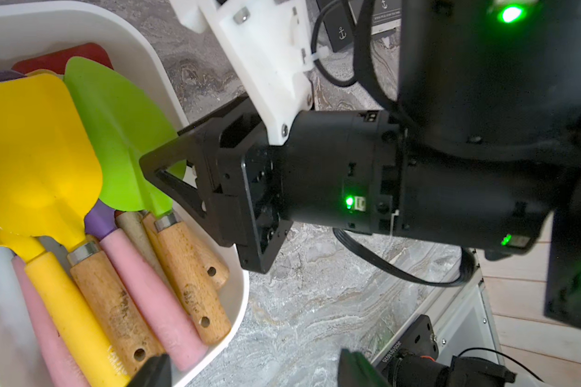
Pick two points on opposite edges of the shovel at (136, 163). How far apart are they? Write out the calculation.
Physical size ≈ 18.4 cm
Edge pixels: (100, 65), (202, 341)
Size in pixels = sqrt((202 - 100)^2 + (341 - 65)^2) = 294 px
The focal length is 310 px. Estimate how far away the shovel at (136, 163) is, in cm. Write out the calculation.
Depth = focal length * physical size / size in pixels = 310 * 18.4 / 294 = 19.4 cm
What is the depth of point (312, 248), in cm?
37.4
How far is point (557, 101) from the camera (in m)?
0.08
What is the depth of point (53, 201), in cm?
18.8
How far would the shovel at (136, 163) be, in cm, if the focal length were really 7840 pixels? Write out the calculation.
Depth = focal length * physical size / size in pixels = 7840 * 18.4 / 294 = 490.7 cm
